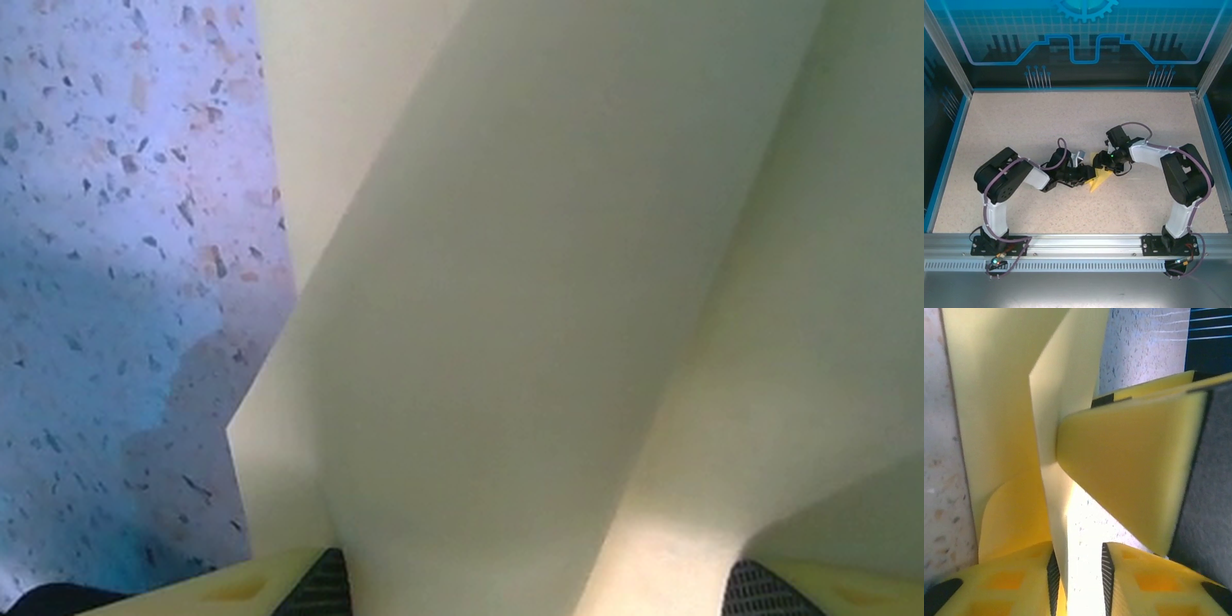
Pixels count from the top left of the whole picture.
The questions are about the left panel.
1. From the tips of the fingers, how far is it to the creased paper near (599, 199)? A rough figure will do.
~5 cm
